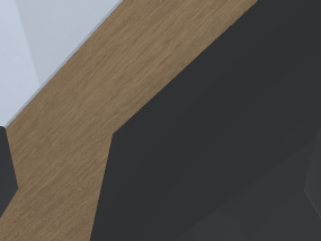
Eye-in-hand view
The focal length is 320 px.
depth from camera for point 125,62 approx. 1044mm
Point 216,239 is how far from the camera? approx. 467mm
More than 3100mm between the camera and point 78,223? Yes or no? no
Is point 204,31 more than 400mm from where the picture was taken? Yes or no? yes
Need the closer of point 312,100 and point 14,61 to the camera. point 14,61
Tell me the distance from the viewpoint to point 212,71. approx. 867mm
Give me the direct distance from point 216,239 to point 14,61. approx. 363mm
